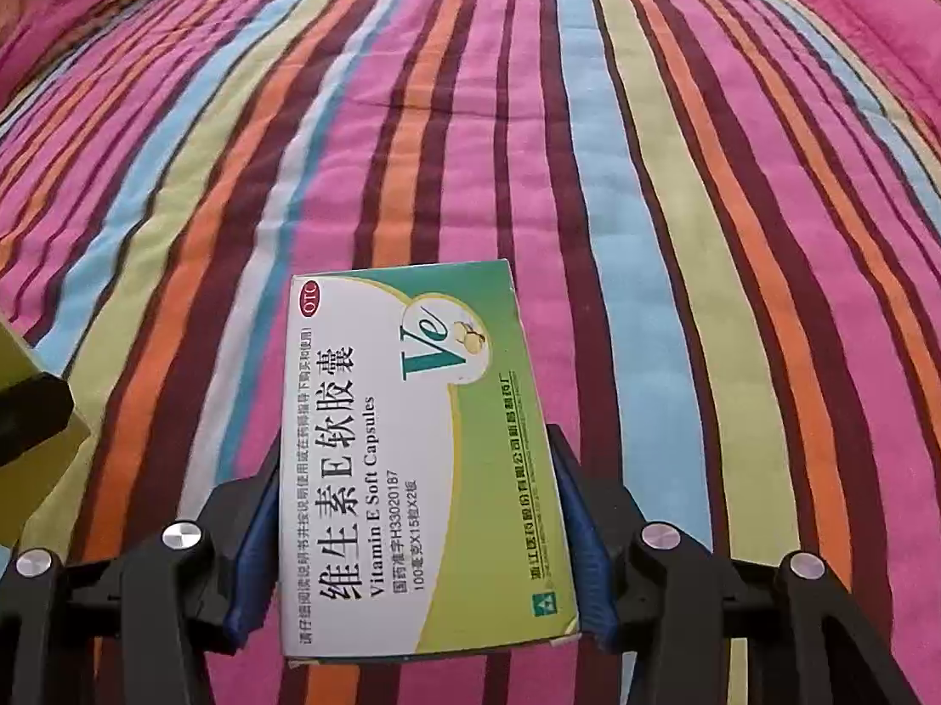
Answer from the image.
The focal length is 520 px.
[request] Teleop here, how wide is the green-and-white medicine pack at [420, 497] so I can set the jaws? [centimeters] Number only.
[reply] 5.0
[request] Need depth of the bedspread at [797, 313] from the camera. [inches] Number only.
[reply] 7.4
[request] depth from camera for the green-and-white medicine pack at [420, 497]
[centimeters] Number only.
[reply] 8.8
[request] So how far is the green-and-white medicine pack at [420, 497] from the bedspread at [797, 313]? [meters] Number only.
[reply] 0.198
